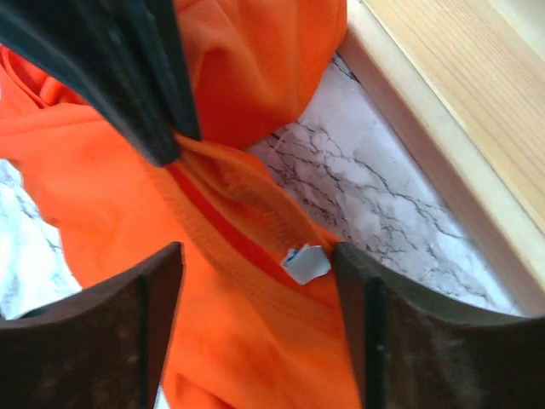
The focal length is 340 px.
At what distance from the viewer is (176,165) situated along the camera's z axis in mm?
102

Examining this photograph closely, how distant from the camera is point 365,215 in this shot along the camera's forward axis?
0.232 meters

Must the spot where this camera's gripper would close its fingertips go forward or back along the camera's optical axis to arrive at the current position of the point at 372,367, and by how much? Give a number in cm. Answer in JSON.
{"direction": "back", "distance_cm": 5.2}

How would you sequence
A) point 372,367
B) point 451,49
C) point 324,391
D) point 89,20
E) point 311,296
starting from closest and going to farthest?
1. point 89,20
2. point 372,367
3. point 311,296
4. point 324,391
5. point 451,49

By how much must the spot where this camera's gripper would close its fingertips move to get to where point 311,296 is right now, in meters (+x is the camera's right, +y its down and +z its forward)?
(0.024, 0.023, 0.003)

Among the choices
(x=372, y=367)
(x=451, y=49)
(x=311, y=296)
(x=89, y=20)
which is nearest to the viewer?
(x=89, y=20)

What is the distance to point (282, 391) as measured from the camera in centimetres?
19.5

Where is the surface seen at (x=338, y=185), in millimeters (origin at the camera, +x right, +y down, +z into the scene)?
(46, -15, 239)

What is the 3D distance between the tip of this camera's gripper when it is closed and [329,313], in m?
0.047

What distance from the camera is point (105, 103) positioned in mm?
72

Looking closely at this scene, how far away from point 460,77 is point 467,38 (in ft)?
0.090

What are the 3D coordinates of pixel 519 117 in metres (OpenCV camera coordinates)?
(0.155, -0.056, 0.208)

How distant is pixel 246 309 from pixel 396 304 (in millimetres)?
133

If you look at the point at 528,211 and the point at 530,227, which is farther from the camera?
the point at 528,211

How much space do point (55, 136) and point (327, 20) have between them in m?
0.204

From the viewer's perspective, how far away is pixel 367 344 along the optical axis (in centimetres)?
10.2

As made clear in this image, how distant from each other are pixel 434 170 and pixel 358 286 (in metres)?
0.122

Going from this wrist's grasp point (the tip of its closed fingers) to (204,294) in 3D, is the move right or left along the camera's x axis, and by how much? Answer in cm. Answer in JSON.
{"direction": "left", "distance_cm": 3.6}

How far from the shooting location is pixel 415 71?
0.598 ft

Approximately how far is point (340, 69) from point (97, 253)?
0.713ft

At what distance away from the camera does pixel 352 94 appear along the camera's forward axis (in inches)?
9.57

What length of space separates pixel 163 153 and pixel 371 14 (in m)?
0.165

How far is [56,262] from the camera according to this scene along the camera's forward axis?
297 millimetres

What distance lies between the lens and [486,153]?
8.32 inches

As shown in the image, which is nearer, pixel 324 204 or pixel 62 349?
pixel 62 349

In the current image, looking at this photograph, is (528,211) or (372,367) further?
(528,211)

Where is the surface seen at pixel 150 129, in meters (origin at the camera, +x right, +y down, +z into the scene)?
(-0.030, -0.019, 0.082)
